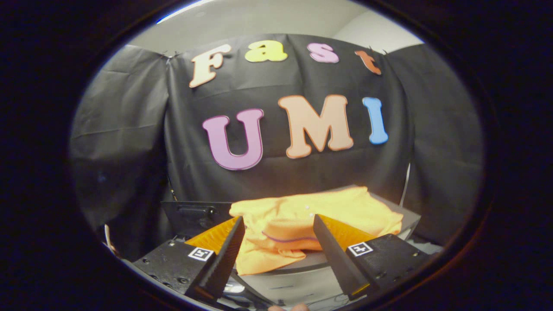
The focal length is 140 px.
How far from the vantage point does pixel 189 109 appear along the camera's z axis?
56.4 centimetres

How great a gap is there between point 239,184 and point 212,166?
0.538 feet

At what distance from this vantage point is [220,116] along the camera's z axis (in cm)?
57.6

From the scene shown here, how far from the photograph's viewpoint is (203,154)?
62.0cm

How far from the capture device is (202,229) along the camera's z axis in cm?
42.7

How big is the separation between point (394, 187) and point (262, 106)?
971 mm

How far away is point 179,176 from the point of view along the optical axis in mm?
572

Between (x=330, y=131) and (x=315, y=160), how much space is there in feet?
0.550

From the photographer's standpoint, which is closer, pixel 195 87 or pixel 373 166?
pixel 195 87

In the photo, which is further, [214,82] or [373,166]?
[373,166]

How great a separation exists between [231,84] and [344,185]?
79.6cm

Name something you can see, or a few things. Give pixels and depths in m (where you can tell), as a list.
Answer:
- grey washing machine (302, 272)
- dark raised panel (194, 214): 0.402 m
- orange garment (311, 216)
- pale cable (406, 181)

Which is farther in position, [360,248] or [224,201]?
[224,201]

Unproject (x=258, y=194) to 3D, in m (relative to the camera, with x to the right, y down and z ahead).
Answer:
(-0.100, 0.180, 0.645)

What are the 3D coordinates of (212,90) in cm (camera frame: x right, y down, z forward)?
(-32.4, -39.4, 54.7)

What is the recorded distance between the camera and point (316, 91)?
57.4 centimetres

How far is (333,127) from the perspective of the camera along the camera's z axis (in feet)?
1.959

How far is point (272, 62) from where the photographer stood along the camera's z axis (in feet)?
1.768
